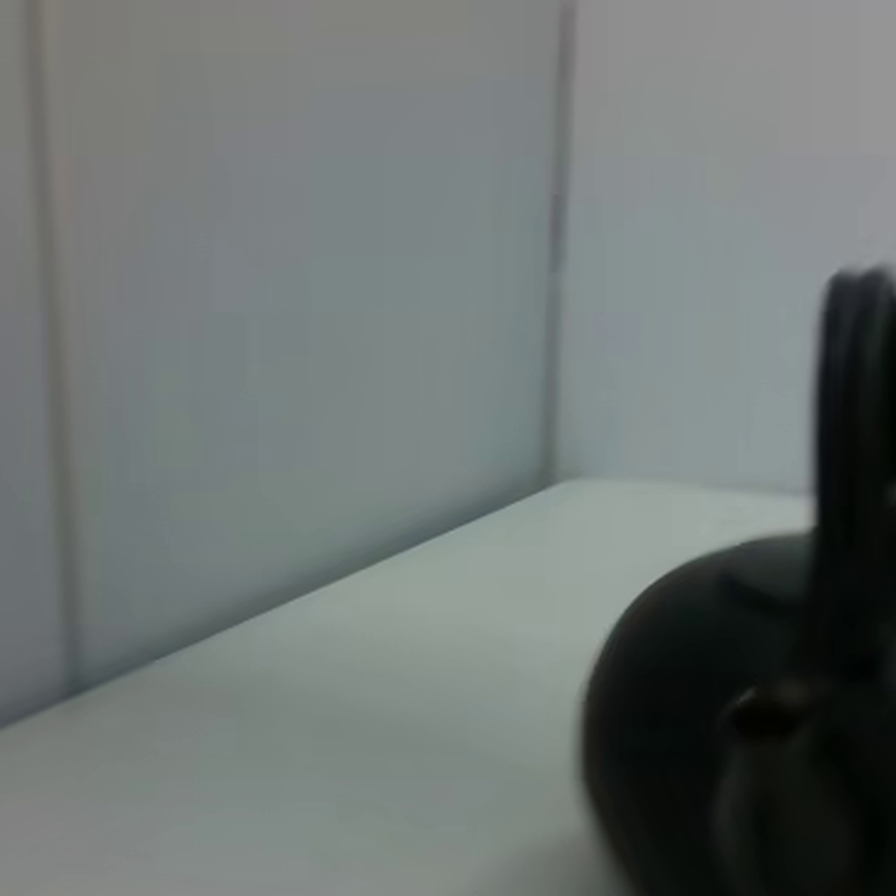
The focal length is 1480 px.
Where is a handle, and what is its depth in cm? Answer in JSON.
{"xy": [872, 500], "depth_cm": 30.1}
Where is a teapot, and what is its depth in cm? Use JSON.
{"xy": [838, 717], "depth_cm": 30.0}
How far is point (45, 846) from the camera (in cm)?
42.4
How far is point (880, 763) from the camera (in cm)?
29.6
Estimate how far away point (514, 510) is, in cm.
79.1
